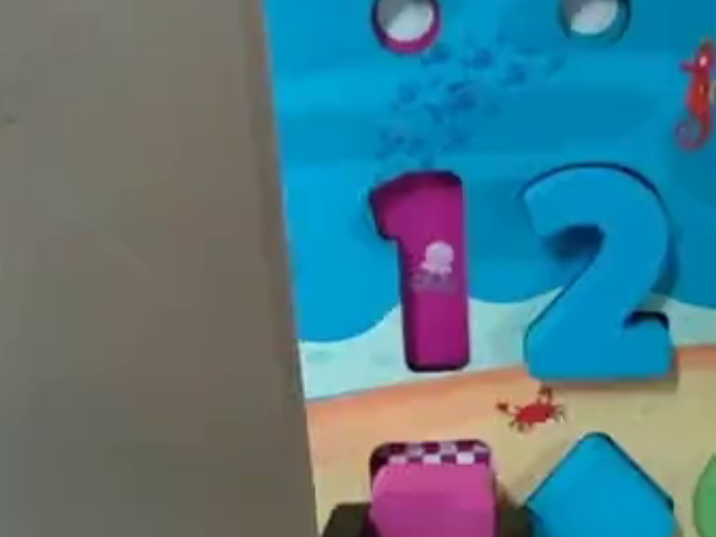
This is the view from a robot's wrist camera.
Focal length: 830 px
**Question:** Tell me the distance from the viewpoint to the surface at (512,478). Report lengths in centimeters. Leave out the unit.
**Answer:** 16.4

**Question:** The surface at (218,229) is how far from the camera? Report lengths in centimeters. Leave out the unit.
**Answer:** 16.6

**Question:** Depth to the surface at (35,267), please. Report lengths in centimeters. Leave out the unit.
**Answer:** 17.2

